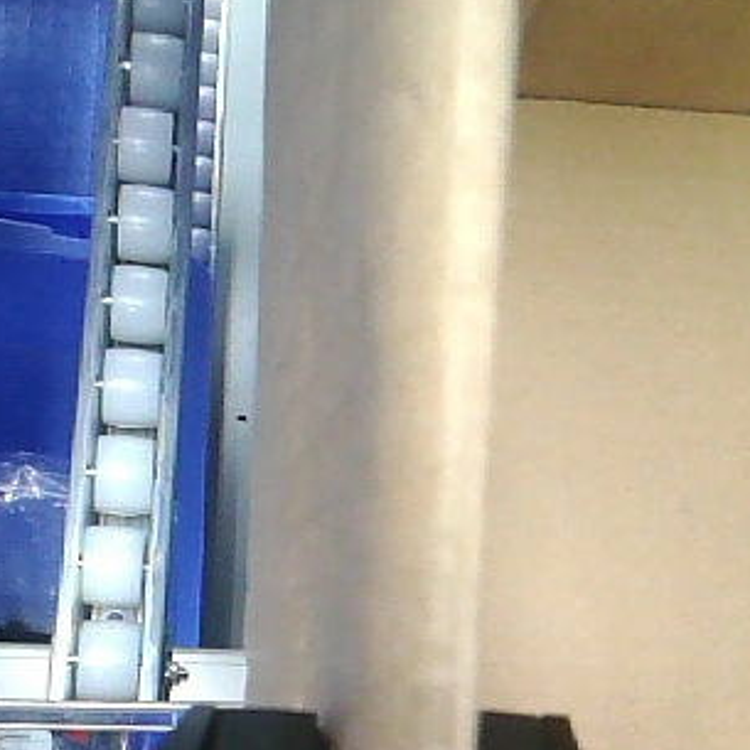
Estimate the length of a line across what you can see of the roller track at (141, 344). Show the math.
Actual size ≈ 3.7 cm
Edges: (87, 339), (183, 349)
Size in pixels = √((183 - 87)² + (349 - 339)²) = 97 px
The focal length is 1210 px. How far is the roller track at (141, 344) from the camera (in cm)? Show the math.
Depth = focal length · actual size / size in pixels = 1210 · 3.7 / 97 = 46.2 cm
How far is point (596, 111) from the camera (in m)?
0.342
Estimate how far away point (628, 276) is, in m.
0.336
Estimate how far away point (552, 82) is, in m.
0.335
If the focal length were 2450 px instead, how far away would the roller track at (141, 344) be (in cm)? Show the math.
Depth = focal length · actual size / size in pixels = 2450 · 3.7 / 97 = 93.5 cm
